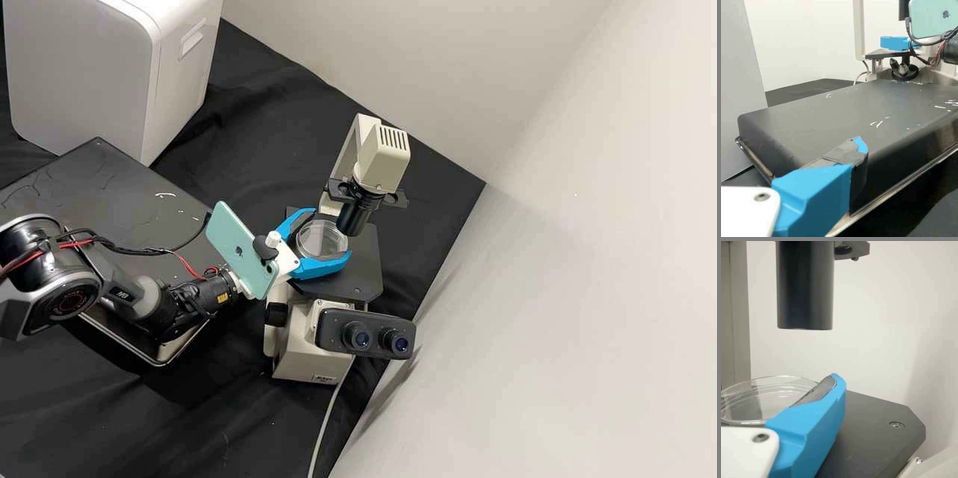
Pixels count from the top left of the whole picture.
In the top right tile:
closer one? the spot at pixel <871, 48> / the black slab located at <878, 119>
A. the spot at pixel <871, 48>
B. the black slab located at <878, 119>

B.

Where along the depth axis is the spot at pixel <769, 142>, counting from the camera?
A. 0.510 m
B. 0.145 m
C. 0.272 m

C.

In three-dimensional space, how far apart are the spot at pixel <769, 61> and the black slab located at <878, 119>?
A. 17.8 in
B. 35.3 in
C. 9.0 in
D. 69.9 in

B.

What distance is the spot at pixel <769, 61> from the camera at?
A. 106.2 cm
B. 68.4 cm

A.

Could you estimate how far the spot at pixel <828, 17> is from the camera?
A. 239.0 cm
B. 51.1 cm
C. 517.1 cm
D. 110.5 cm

D.

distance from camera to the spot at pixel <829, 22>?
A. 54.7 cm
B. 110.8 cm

B.

